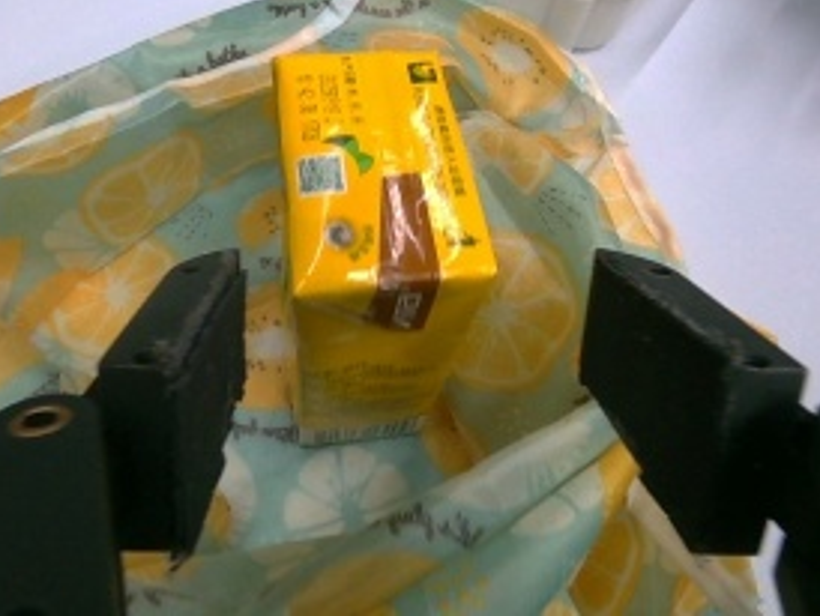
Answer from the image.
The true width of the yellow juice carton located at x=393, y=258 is 1.5 inches.
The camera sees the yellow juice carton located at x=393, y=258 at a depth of 4.9 inches.
